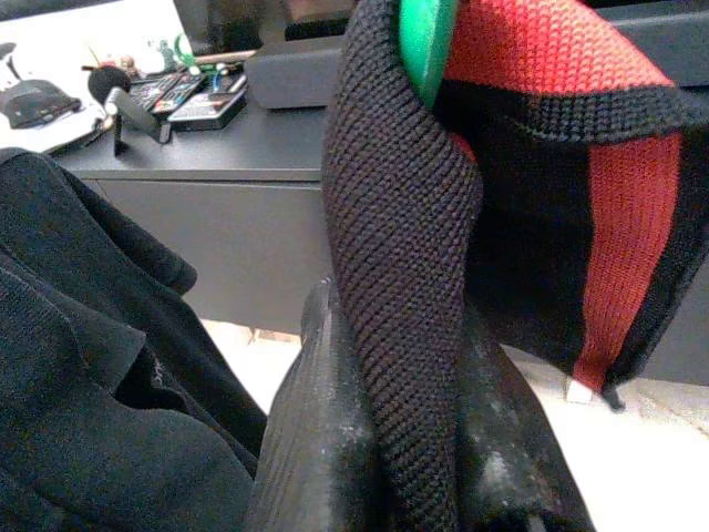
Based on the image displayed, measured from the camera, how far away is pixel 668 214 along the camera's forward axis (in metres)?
0.069

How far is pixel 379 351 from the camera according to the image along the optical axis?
2.25 inches

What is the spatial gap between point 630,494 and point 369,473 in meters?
0.838

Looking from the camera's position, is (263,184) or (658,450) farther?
(658,450)

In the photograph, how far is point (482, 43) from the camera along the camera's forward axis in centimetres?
5.8

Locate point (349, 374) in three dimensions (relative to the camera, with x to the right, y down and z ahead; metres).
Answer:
(-0.001, 0.014, 0.060)

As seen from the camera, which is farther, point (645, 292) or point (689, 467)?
point (689, 467)

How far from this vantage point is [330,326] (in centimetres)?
6.7

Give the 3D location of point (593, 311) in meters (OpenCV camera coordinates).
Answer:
(0.047, 0.009, 0.090)

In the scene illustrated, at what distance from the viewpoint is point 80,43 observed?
3.024 ft

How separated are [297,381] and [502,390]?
0.029 m

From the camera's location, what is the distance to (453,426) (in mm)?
58

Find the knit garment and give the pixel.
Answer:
[531,200]

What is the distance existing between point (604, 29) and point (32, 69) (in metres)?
1.208

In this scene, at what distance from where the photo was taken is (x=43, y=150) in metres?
0.688

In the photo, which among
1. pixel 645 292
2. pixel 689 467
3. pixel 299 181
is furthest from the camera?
pixel 689 467

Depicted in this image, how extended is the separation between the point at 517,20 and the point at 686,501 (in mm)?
887

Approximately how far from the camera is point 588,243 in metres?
0.081
